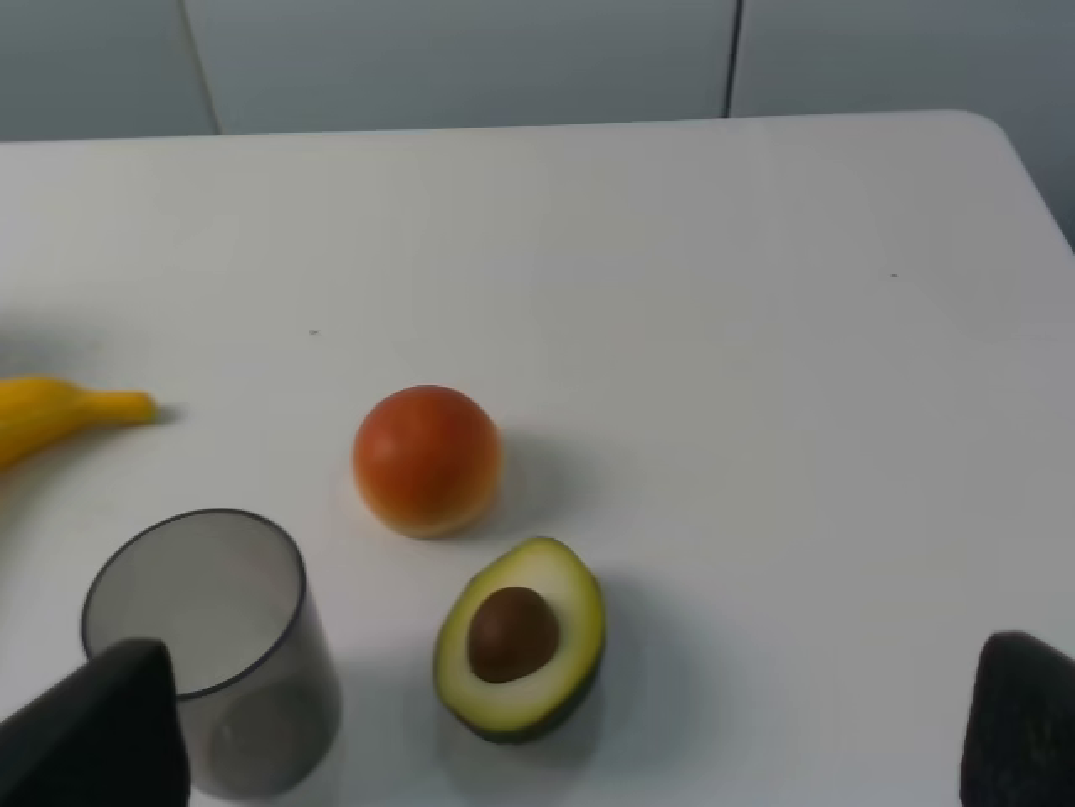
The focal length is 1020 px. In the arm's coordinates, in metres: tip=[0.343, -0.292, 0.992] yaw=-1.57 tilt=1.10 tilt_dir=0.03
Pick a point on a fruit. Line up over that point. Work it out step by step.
Fruit: pixel (425, 459)
Going straight down, the gripper lands: below the picture
Gap right in the picture ≈ -0.052 m
Gap up in the picture ≈ 0.198 m
Picture right, in the arm's axes = (cos(yaw), sin(yaw)) = (cos(-1.57), sin(-1.57)) = (0.001, -1.000)
Picture up, in the arm's axes = (-sin(yaw), cos(yaw)) = (1.000, 0.001)
Move = gap right × picture right + gap up × picture up = -0.052 × (0.001, -1.000) + 0.198 × (1.000, 0.001) = (0.198, 0.052) m
New position = tip + move = (0.343, -0.292) + (0.198, 0.052) = (0.541, -0.240) m
Length of the move = √(0.198² + 0.052²) = 0.205 m
Lined up to begin with (within 0.02 m)? 0.205 ≥ 0.02, so no
